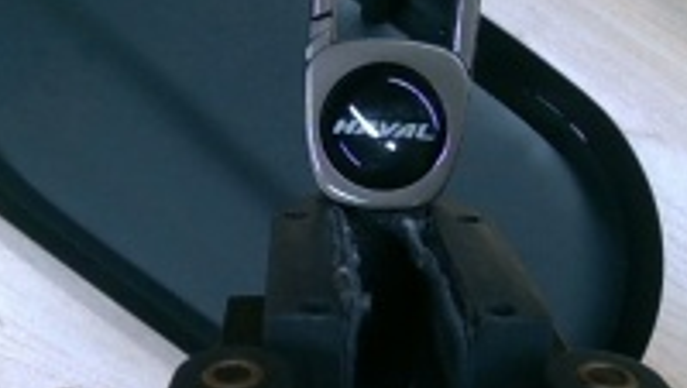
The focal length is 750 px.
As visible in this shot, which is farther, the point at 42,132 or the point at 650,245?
the point at 42,132

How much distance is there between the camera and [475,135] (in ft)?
0.960

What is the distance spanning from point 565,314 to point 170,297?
0.499ft

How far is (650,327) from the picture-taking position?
0.847 ft

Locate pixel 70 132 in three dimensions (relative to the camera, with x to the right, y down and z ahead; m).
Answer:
(-0.106, -0.024, 0.288)

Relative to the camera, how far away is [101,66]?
0.290 metres

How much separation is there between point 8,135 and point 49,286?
61 millimetres

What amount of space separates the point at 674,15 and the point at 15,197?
266 mm

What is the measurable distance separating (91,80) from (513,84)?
0.163 metres

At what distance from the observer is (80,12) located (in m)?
0.291

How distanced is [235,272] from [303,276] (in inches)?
8.15

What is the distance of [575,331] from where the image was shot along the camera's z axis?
288mm

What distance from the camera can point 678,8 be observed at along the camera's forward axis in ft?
0.983

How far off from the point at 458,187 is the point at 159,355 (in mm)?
132

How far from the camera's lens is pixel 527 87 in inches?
11.41

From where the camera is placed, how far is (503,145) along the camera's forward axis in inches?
11.54

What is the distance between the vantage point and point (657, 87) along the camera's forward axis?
297 millimetres

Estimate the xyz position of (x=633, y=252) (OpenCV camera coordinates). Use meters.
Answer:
(0.108, 0.022, 0.280)

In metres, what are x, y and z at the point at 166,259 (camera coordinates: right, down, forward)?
(-0.068, 0.025, 0.285)
